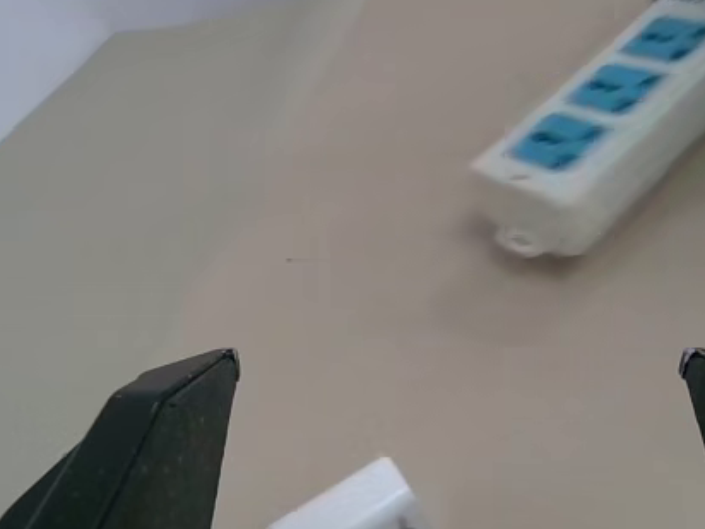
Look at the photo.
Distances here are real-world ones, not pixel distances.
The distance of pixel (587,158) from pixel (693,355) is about 20.2 cm.
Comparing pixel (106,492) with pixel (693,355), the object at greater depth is pixel (693,355).
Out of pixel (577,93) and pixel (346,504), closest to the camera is pixel (346,504).
